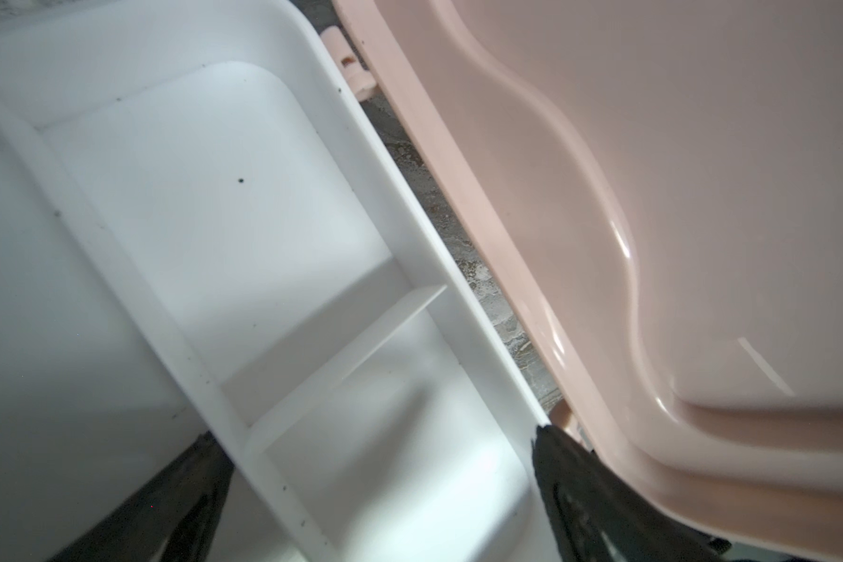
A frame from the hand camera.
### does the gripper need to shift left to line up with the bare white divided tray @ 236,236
Yes

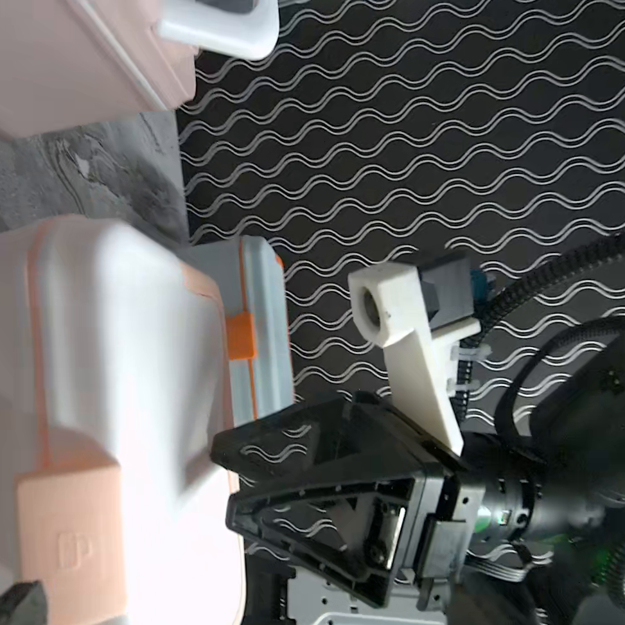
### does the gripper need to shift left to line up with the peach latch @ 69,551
Yes

